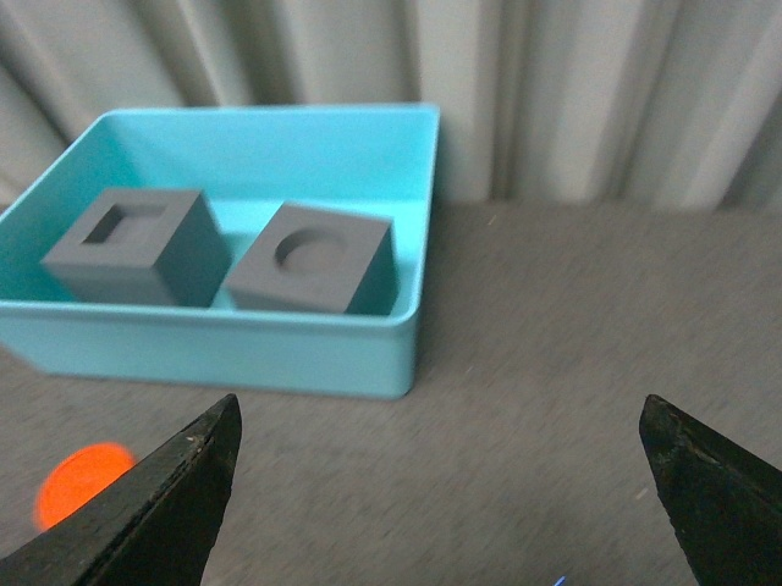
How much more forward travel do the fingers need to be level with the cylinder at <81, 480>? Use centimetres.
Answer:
about 8.6 centimeters
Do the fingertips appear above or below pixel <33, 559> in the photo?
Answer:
above
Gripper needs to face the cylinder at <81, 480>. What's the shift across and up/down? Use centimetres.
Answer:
left by 16.3 centimeters, down by 12.9 centimeters
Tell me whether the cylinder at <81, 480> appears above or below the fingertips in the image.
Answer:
below
